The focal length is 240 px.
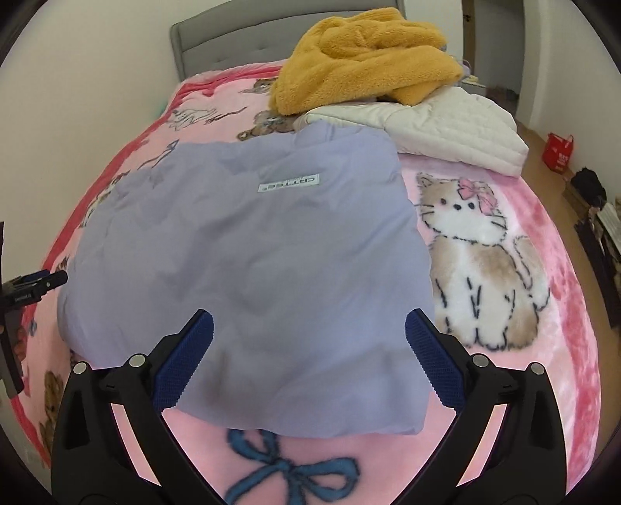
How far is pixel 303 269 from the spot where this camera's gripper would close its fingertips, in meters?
0.05

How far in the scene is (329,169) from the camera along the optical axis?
0.745 ft

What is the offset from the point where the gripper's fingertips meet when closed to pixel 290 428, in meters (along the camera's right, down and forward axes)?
(-0.015, 0.098, 0.010)

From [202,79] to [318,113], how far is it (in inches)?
46.37

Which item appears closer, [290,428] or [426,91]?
[290,428]

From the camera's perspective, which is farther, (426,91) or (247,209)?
(426,91)

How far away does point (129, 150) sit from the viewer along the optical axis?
0.70m

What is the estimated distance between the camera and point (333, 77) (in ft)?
1.13

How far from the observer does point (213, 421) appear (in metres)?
0.14

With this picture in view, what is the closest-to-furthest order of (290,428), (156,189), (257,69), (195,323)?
(195,323) < (290,428) < (156,189) < (257,69)

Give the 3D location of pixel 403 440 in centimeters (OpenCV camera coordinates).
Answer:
(7.8, 16.2, 13.8)

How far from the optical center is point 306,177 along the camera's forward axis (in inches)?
8.82

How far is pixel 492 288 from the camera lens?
0.701ft

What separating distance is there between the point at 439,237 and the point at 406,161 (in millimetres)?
168

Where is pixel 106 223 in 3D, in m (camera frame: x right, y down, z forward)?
(-0.302, -0.034, 0.258)

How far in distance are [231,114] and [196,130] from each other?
0.13 metres

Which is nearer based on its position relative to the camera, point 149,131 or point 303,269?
point 303,269

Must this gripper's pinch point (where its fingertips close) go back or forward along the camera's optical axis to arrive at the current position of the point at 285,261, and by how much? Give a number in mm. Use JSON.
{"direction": "forward", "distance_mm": 54}

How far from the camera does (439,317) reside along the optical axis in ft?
0.68

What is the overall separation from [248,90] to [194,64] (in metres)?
0.82

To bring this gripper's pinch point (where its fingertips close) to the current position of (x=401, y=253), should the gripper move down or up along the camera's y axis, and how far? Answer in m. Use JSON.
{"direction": "up", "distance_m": 0.031}

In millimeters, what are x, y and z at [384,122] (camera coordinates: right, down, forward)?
(118, -195, 326)

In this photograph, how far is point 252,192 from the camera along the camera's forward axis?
222mm

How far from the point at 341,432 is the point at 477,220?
0.31 m

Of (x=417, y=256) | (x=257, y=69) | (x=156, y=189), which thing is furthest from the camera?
(x=257, y=69)

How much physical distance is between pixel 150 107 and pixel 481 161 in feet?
5.41

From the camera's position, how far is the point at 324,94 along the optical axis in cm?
36.7
